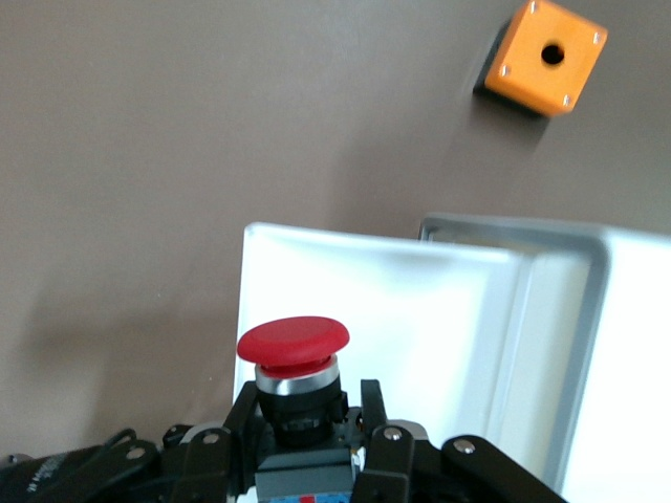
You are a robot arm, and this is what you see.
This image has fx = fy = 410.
open gripper how much for the red cap @ [297, 346]?
It's about 3.7 cm across.

between the red cap @ [297, 346] and the orange box @ [550, 47] which is further from camera
the orange box

